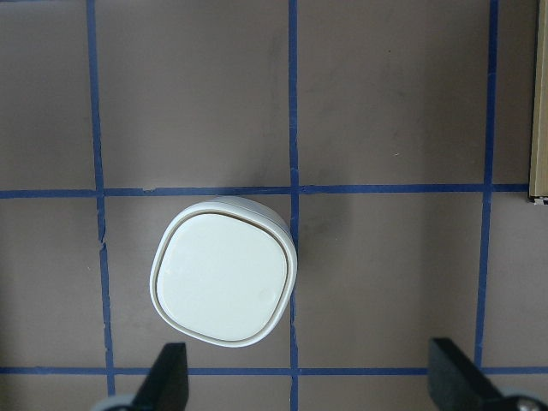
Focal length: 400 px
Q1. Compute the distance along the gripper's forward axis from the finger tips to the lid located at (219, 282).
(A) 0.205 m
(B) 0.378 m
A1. A

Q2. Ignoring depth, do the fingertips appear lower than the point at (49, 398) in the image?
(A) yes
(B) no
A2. B

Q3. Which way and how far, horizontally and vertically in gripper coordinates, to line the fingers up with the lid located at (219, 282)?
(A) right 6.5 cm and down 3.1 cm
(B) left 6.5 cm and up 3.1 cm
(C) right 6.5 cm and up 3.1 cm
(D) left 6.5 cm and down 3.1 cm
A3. D

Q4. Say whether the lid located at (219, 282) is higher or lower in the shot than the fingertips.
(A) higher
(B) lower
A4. A

